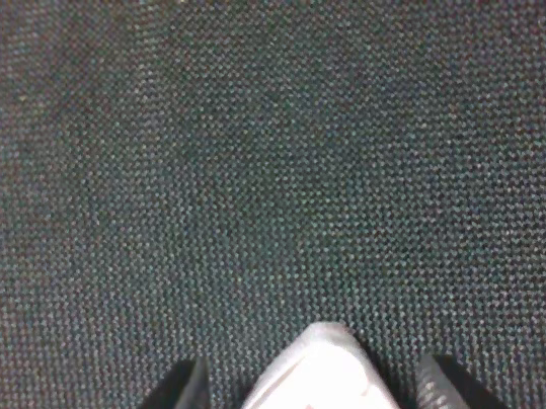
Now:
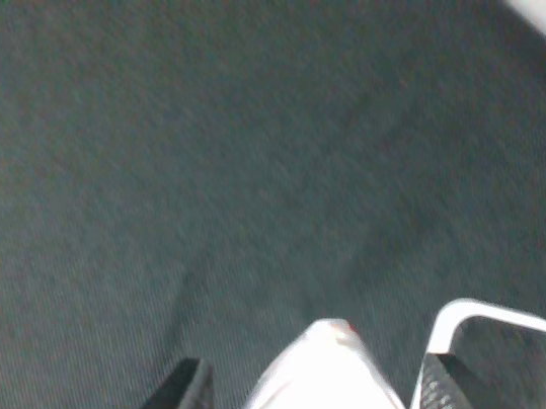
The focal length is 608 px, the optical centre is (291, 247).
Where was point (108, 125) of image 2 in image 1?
[78, 343]
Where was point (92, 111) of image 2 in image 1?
[48, 313]
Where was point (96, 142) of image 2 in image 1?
[51, 378]
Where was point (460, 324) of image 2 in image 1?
out of view
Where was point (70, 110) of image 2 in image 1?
[5, 309]
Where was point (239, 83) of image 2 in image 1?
[361, 271]
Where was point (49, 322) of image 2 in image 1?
out of view
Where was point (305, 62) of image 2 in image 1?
[517, 232]
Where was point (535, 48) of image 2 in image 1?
out of view
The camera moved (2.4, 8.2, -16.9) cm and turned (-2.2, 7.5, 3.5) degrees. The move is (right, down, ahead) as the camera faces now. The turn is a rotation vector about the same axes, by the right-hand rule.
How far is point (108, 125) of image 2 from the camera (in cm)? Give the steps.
Same point in image 1: (78, 343)
Lens distortion: small
Without the rotation = (78, 343) rotated by (2.2, -7.5, -3.5) degrees = (-9, 340)
Disparity in y = 340 - 125 = 215 px
Pixels from centre = 340 - 247 = 93 px
Depth = (focal length × move down - pixels from centre × move ahead) / disparity = (608 × 8.2 - 93 × (-16.9)) / 215 = (4985.6 - (-1571.7)) / 215 = 6557.3 / 215 = 30.5 cm
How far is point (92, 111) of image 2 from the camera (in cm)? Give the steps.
Same point in image 1: (48, 313)
Lens distortion: small
Without the rotation = (48, 313) rotated by (2.2, -7.5, -3.5) degrees = (-45, 311)
Disparity in y = 311 - 111 = 200 px
Pixels from centre = 311 - 247 = 64 px
Depth = (focal length × move down - pixels from centre × move ahead) / disparity = (608 × 8.2 - 64 × (-16.9)) / 200 = (4985.6 - (-1081.6)) / 200 = 6067.2 / 200 = 30.3 cm
